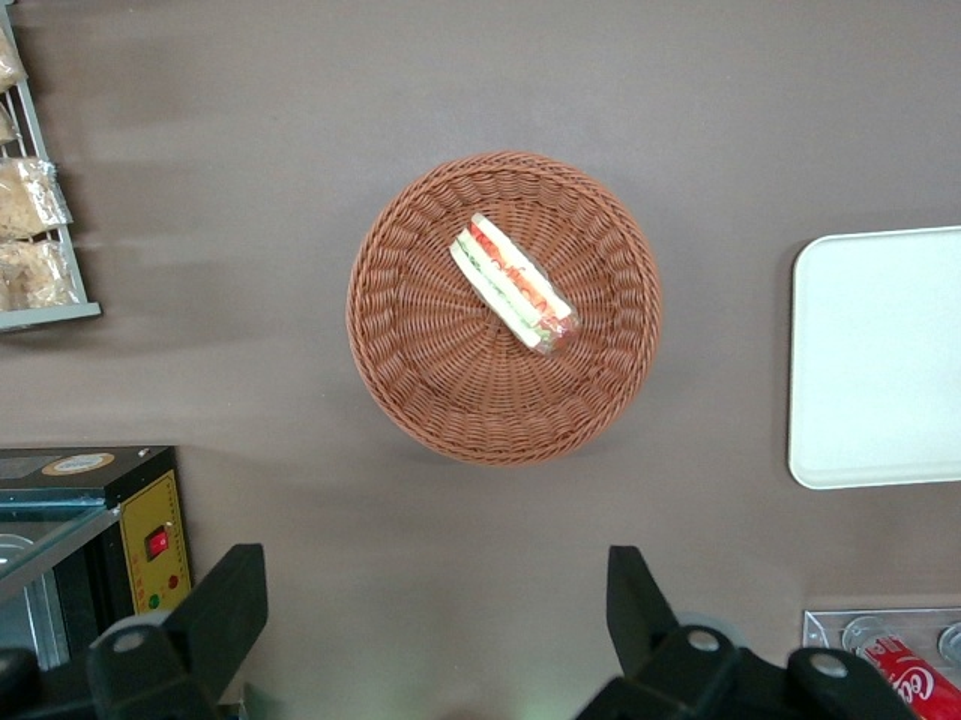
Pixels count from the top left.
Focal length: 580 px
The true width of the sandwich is 5.1 centimetres.
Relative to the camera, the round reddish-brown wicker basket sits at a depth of 59.6 centimetres.
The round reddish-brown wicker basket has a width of 29.1 centimetres.
